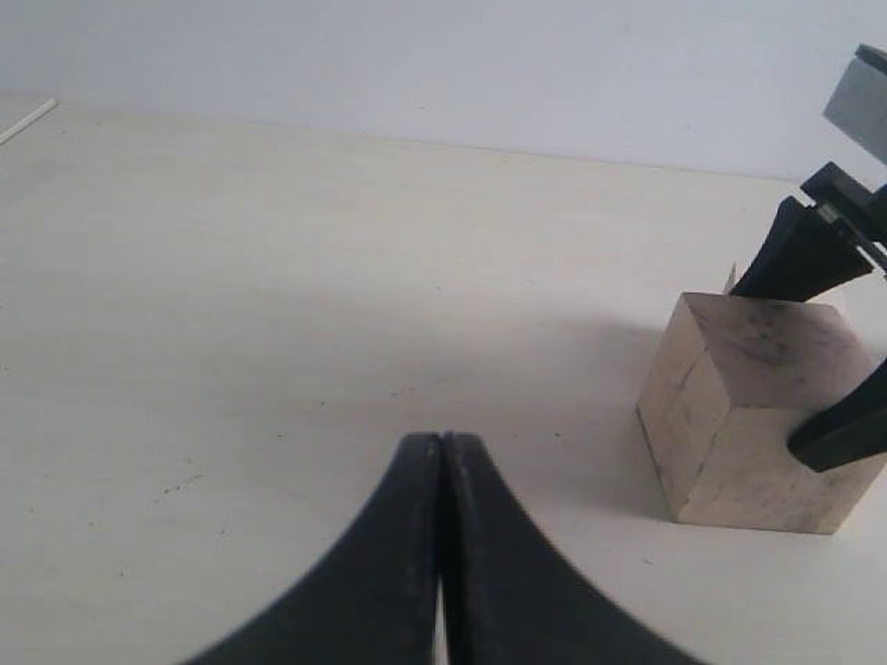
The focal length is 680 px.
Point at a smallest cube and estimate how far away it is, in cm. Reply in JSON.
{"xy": [743, 367], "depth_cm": 29.4}
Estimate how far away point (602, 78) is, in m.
0.622
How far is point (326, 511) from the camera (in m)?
0.310
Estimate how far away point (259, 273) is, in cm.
46.1
